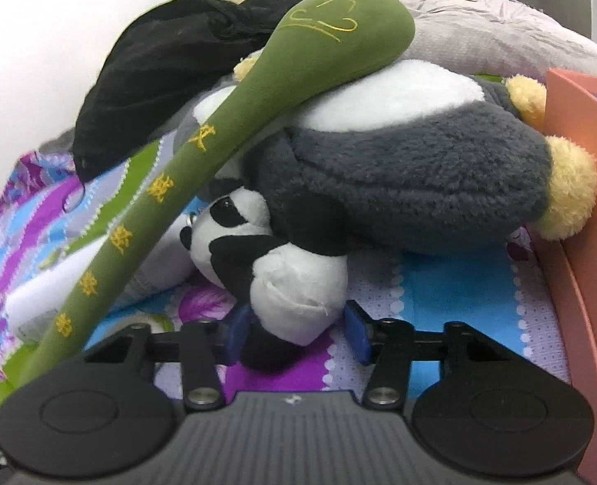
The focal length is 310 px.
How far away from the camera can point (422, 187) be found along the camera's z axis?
122 mm

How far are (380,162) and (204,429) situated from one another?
124mm

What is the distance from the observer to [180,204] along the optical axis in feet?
0.531

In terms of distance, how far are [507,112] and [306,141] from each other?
113 mm

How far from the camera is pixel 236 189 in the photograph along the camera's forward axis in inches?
7.38

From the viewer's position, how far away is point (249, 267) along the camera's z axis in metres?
0.160

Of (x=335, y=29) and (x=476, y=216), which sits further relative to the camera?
(x=335, y=29)

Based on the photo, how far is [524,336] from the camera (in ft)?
0.436

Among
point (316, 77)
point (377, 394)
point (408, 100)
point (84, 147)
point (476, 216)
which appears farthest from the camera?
point (84, 147)

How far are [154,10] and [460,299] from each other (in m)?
0.627

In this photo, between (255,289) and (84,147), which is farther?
(84,147)

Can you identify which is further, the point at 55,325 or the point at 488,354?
the point at 55,325

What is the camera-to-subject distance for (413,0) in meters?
0.642

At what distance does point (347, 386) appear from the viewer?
0.487ft

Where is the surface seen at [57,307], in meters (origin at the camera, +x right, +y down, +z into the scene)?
(-0.191, 0.053, 0.183)

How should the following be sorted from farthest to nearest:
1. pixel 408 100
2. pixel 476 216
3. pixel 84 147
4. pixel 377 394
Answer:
pixel 84 147, pixel 408 100, pixel 476 216, pixel 377 394

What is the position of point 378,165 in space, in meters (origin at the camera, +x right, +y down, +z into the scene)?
(0.037, -0.035, 0.134)

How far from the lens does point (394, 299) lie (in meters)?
0.175

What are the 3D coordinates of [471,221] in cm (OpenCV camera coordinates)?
(7.3, -0.8, 11.5)

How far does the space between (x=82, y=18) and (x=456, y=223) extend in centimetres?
200.5

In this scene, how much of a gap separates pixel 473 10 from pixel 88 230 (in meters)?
0.974

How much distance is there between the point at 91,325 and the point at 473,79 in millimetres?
310

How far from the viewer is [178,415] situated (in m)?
0.051
